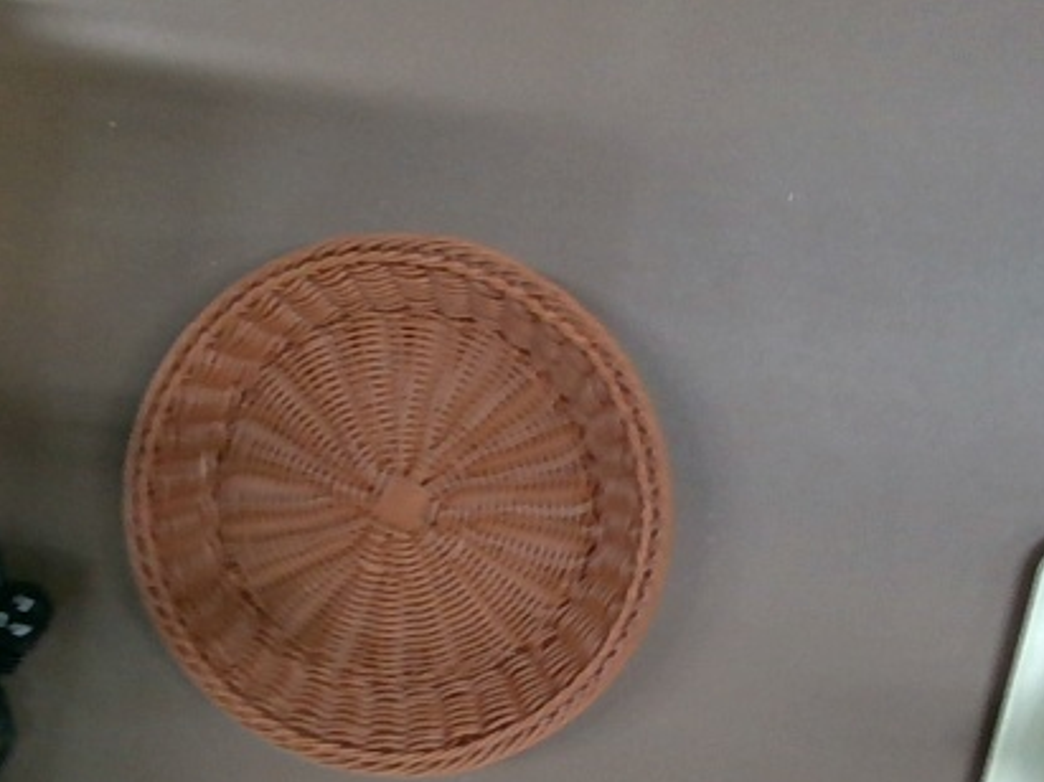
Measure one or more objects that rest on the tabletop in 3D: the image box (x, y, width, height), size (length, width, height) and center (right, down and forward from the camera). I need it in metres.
- brown wicker basket: [127, 236, 544, 541], [0.281, 0.278, 0.056], [-0.067, 0.065, 0.540] m

